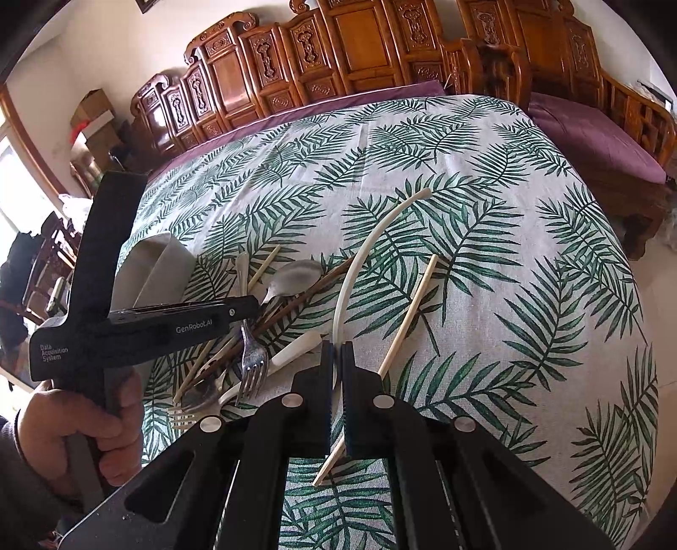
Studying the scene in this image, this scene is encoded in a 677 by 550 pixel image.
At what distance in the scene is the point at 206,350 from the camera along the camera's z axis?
0.217 m

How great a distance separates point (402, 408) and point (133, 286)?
39.5 cm

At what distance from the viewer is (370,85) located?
879 mm

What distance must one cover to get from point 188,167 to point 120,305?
0.516 metres

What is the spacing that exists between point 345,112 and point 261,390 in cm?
53.2

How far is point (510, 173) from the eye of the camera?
23.5cm

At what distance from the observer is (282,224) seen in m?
0.287

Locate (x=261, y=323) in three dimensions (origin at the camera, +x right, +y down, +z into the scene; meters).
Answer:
(-0.064, 0.032, 0.215)

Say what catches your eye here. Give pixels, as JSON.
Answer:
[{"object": "white curved handle", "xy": [363, 250]}]

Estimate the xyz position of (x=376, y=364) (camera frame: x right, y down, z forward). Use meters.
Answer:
(0.027, 0.054, 0.170)

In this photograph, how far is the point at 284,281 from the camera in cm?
23.1

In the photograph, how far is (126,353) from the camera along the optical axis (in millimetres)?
87

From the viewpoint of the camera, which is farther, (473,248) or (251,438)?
(473,248)

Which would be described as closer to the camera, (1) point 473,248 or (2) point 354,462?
(2) point 354,462

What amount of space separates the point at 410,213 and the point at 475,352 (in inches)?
5.65

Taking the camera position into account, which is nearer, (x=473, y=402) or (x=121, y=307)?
(x=473, y=402)

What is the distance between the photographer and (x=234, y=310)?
0.602 feet

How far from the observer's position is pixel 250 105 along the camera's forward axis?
1.058m
